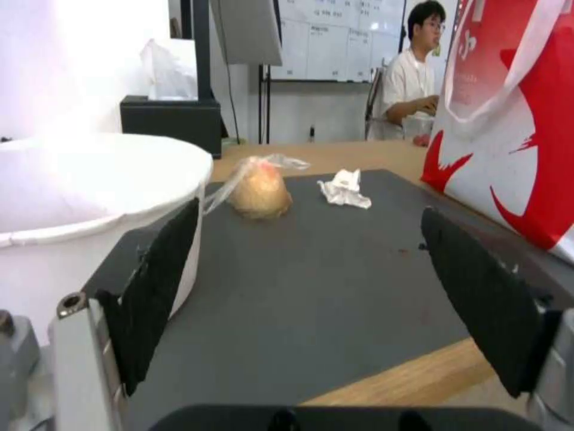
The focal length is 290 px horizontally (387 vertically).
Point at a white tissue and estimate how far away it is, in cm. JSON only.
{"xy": [341, 190], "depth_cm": 47.4}
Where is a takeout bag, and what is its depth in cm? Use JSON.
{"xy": [501, 153], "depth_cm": 40.2}
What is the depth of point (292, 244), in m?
0.37
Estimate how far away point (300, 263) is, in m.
0.34
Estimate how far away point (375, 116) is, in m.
2.44
